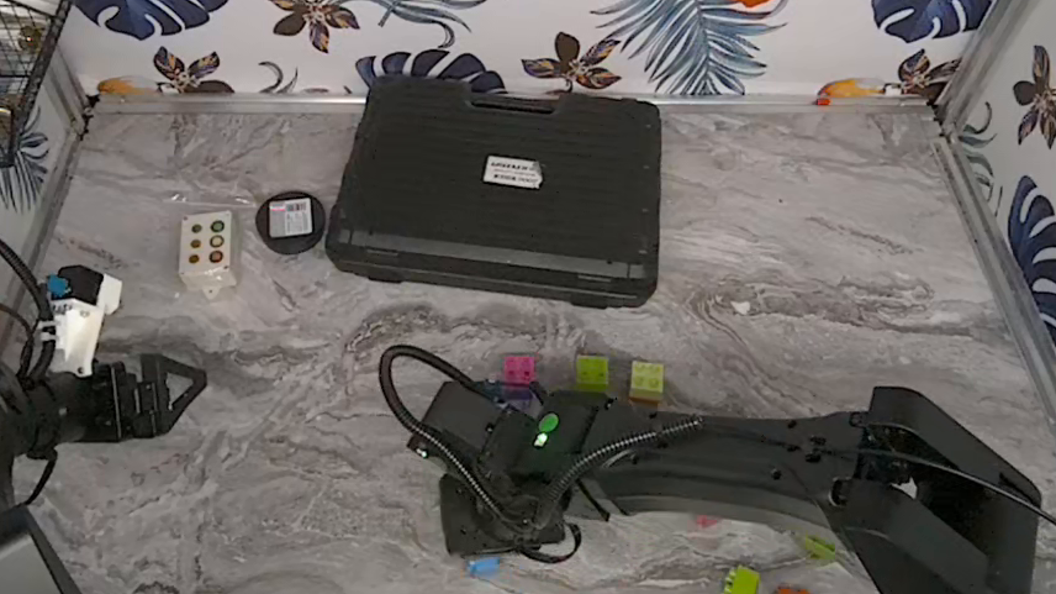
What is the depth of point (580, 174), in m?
1.069
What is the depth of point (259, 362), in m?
1.000
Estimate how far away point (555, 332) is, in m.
1.025
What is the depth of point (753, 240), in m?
1.108
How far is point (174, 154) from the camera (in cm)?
118.9
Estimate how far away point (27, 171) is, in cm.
116.8
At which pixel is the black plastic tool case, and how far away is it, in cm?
(429, 169), 106.9 cm
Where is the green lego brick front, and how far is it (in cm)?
(740, 589), 82.6 cm
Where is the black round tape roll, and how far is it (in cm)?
(290, 224), 109.0 cm
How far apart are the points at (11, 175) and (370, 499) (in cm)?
61.3
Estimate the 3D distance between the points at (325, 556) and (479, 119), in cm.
53.2
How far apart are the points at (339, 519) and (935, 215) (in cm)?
79.4
